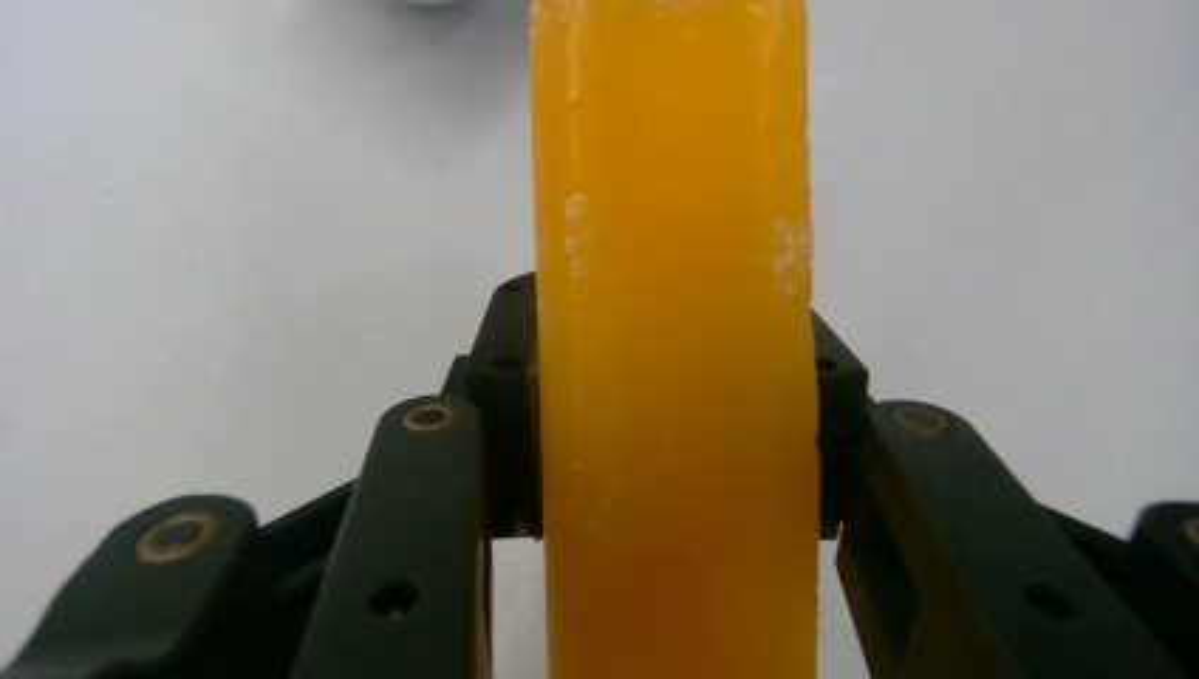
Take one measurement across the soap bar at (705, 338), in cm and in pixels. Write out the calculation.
True span ≈ 3.3 cm
Opposite edges: (538, 343), (809, 335)
Apparent span = √((809 - 538)² + (343 - 335)²) = 271 px
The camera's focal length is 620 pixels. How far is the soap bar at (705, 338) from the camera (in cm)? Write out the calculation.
Depth = focal length · true span / apparent span = 620 · 3.3 / 271 = 7.5 cm
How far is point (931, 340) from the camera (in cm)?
19.2
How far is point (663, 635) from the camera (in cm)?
7.4
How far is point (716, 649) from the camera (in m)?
0.07
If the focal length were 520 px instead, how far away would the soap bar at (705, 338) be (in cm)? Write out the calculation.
Depth = focal length · true span / apparent span = 520 · 3.3 / 271 = 6.3 cm
